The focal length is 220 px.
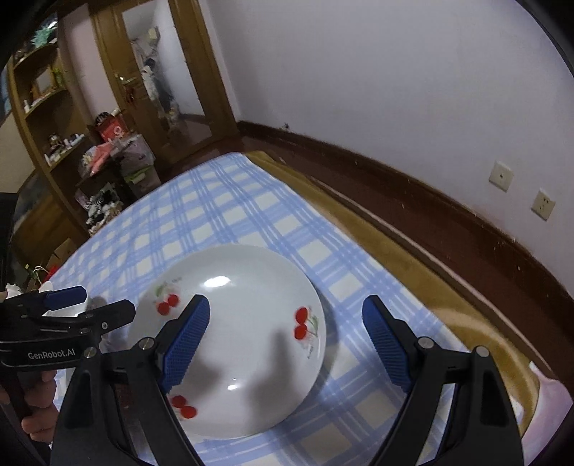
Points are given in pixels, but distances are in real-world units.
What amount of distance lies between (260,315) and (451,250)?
0.82 metres

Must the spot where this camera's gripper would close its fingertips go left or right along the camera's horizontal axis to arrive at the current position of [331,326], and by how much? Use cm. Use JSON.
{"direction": "right", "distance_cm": 3.9}

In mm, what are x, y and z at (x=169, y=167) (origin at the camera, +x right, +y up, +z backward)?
(-1071, 650, -1758)

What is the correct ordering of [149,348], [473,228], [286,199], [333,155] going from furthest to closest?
[333,155], [473,228], [286,199], [149,348]

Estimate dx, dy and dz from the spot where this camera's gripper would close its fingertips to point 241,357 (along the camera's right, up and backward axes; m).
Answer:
(-0.040, -0.067, -0.039)

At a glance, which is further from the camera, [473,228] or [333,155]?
[333,155]

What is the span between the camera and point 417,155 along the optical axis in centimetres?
74.9

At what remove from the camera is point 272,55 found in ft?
3.31

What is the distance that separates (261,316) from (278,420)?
9.9 cm

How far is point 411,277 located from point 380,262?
0.04 metres

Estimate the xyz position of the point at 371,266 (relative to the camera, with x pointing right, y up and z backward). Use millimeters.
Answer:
(86, -29, -212)

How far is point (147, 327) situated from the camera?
0.18 metres

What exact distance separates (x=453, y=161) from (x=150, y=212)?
954 mm

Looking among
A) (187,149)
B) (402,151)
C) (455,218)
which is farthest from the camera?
(187,149)

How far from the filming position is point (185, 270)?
0.22 m

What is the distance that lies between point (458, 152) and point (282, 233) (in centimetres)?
76.8

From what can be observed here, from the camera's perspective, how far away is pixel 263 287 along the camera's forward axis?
216mm

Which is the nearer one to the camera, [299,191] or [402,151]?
[299,191]

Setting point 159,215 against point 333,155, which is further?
point 333,155

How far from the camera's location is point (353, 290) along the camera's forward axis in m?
0.20

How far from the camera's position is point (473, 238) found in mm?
661

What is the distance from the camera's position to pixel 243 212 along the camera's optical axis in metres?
0.30

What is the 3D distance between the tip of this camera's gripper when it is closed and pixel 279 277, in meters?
0.07

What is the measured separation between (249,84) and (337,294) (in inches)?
69.98

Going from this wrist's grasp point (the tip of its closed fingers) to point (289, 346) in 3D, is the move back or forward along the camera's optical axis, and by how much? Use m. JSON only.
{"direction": "forward", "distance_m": 0.040}

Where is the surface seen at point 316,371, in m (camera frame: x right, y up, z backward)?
(0.020, -0.091, -0.131)

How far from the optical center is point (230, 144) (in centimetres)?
182.6
